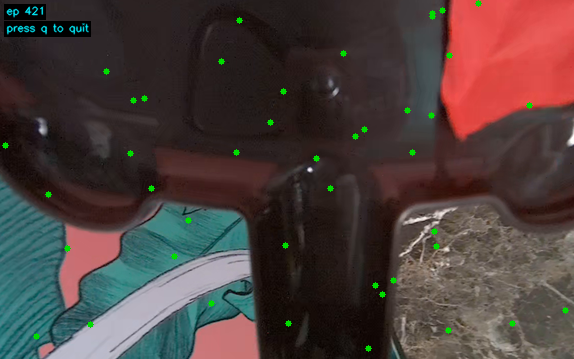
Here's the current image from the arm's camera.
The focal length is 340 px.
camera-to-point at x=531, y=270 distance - 12.6 inches.
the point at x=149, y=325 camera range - 14.8 inches.
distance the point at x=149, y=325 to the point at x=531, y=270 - 16.0 inches.
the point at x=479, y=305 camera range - 14.4 inches.
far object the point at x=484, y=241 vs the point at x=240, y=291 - The point at x=240, y=291.
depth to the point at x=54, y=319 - 13.5 inches.
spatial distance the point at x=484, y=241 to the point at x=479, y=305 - 2.9 inches.
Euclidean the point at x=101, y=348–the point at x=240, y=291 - 6.1 inches.
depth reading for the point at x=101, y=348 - 13.7 inches.
